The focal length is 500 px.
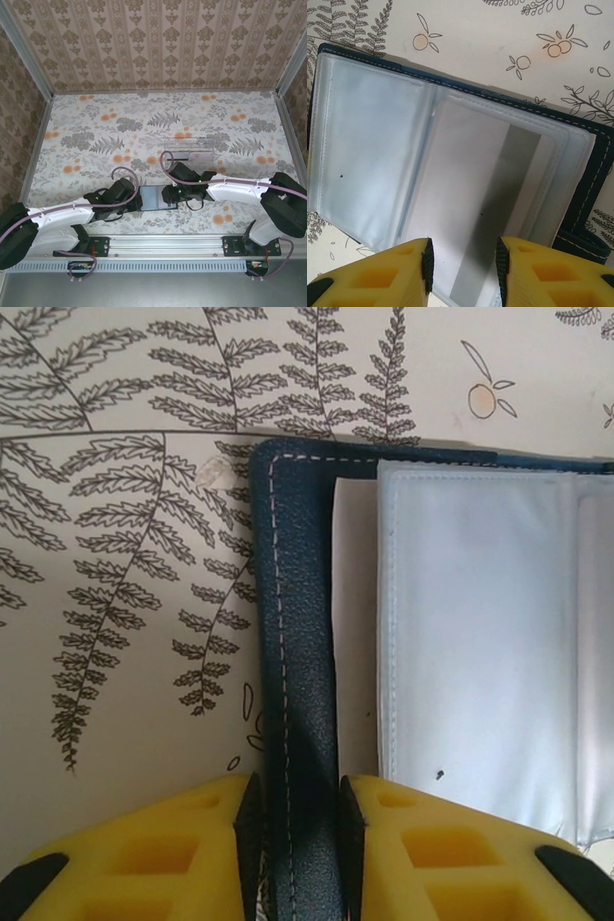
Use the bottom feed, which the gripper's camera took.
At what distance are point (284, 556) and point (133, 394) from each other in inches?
1.44

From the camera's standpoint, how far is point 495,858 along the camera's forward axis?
6.5 centimetres

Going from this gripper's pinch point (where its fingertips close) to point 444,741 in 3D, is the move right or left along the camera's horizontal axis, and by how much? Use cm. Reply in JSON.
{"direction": "right", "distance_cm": 3.0}

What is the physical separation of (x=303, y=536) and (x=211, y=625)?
0.076ft

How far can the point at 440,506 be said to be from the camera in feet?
0.324

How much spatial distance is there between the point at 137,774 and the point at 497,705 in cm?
7.6

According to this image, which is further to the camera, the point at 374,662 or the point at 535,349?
the point at 535,349

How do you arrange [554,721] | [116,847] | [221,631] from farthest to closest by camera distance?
[554,721]
[221,631]
[116,847]

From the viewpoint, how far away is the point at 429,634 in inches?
3.94

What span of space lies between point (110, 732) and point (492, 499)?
0.288 ft

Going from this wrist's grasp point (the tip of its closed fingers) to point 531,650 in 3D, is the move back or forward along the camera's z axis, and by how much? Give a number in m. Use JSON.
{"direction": "forward", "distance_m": 0.021}

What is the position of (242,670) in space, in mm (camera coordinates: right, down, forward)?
(-12, 11, 92)

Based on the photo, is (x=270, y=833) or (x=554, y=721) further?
(x=554, y=721)

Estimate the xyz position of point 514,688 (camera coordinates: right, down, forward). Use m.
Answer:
(0.047, 0.017, 0.113)

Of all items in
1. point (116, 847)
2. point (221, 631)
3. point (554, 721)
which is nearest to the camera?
point (116, 847)

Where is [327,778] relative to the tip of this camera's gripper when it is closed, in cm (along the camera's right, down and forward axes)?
(0.5, -0.2, 0.4)

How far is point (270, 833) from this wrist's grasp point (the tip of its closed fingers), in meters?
0.009

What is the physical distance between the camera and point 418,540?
9.7 cm

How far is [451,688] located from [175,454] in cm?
7.0

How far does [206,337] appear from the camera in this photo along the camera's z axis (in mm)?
85

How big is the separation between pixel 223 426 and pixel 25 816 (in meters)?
0.073

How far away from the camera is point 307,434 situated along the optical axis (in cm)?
9.6

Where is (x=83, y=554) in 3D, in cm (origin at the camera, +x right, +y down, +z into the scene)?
(-3.6, -1.0, 7.8)

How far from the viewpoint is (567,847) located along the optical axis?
0.063 metres

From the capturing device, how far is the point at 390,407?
104 mm

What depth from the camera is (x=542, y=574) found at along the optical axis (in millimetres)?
115

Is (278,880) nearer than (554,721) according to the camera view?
Yes
